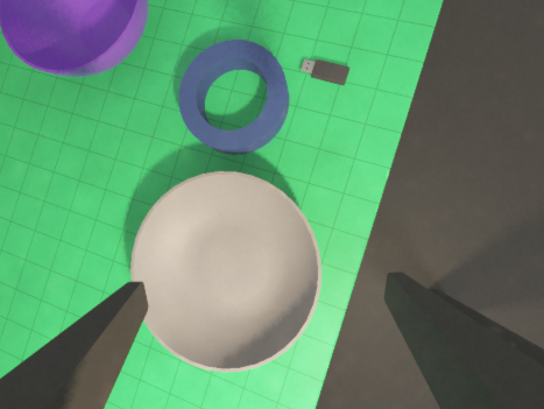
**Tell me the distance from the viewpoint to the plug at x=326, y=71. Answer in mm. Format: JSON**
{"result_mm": 306}

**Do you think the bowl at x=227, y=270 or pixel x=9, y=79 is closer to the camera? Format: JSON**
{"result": "bowl at x=227, y=270"}

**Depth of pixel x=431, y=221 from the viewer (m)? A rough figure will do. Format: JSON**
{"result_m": 0.92}

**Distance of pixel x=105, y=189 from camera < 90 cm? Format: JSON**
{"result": true}

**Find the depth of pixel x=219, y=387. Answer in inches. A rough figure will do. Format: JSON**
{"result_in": 12}

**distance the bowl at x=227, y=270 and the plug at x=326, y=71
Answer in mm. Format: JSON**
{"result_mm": 232}

